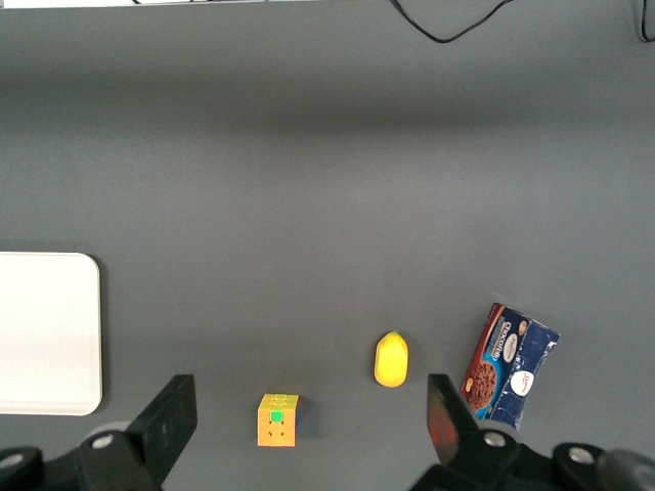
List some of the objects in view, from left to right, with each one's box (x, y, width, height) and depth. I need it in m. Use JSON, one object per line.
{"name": "yellow toy cube", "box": [258, 394, 41, 53], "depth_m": 0.566}
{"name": "yellow oval object", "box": [375, 331, 33, 57], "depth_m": 0.568}

